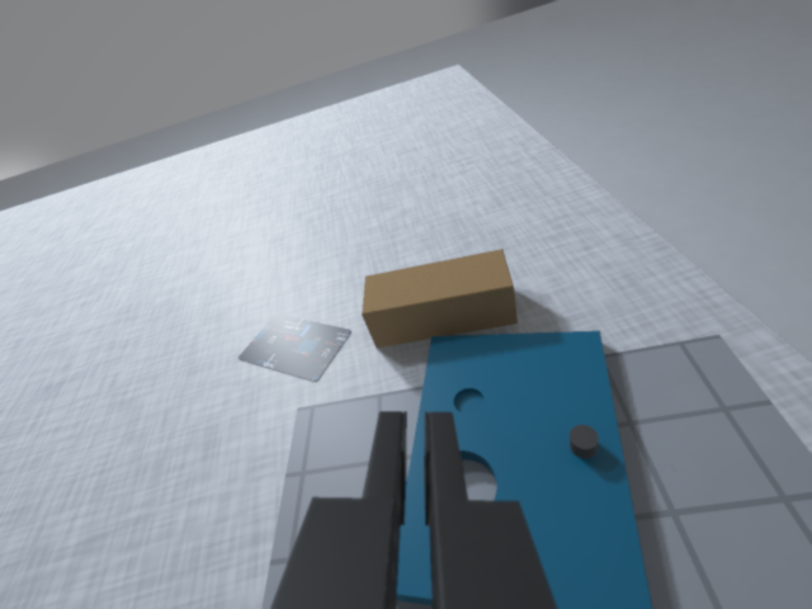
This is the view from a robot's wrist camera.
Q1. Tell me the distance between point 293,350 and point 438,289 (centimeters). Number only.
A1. 13.2

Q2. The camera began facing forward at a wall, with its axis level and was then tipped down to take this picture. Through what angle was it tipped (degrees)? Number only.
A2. 41

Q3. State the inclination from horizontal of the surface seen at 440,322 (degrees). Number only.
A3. 90

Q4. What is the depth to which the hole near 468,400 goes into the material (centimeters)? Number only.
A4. 0.4

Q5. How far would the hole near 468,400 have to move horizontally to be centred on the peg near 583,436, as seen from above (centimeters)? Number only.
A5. 6.9

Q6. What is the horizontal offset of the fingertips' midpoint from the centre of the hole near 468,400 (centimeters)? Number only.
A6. 8.3

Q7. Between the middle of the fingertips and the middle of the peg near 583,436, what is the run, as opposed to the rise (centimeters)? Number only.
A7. 8.2

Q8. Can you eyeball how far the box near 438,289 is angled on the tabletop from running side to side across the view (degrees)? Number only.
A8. 1

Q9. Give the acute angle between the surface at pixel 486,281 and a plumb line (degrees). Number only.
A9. 90

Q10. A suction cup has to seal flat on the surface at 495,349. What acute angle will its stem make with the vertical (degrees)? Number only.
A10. 0

